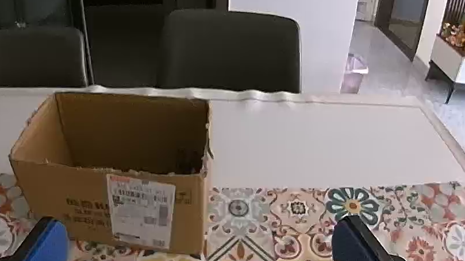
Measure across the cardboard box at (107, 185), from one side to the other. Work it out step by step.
Physical size ~ 20.5 cm
Edges: (104, 242), (113, 94)
Size in the image = sqrt((113 - 104)**2 + (242 - 94)**2) = 148 px
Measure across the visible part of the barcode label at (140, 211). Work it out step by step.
Physical size ~ 7.5 cm
Edges: (109, 208), (172, 215)
Size in the image = sqrt((172 - 109)**2 + (215 - 208)**2) = 63 px
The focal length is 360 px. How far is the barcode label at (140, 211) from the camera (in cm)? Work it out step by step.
Depth = focal length * physical size / size in the image = 360 * 7.5 / 63 = 42.9 cm
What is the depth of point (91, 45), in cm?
275.6
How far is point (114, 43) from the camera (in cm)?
276.0
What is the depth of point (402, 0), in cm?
324.6
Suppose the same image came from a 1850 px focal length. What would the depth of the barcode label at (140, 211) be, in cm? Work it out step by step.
Depth = focal length * physical size / size in the image = 1850 * 7.5 / 63 = 220.2 cm
